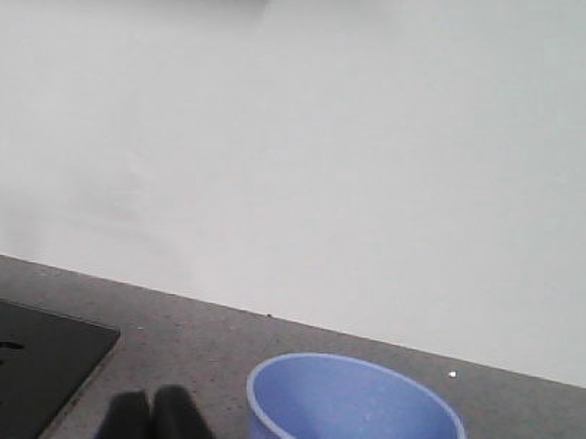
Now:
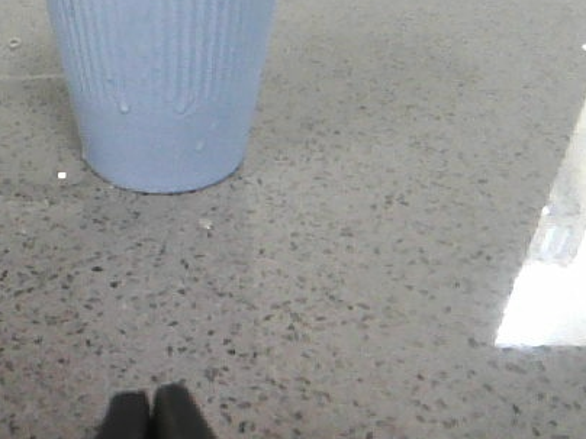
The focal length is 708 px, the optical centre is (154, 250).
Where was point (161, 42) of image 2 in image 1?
out of view
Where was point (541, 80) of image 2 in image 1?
out of view
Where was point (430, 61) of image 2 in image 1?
out of view
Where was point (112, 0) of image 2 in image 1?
out of view
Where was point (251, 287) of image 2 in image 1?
out of view
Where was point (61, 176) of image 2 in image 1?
out of view
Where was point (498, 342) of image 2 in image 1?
out of view
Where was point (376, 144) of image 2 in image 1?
out of view
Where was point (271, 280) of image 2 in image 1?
out of view
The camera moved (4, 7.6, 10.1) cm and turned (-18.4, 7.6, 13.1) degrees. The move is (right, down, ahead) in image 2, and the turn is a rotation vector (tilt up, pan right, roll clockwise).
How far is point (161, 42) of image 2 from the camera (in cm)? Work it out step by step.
Same point in image 1: out of view, so can't triangulate
Depth ≈ 19.5 cm
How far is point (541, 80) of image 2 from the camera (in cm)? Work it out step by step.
Same point in image 1: out of view, so can't triangulate
Depth ≈ 29.6 cm
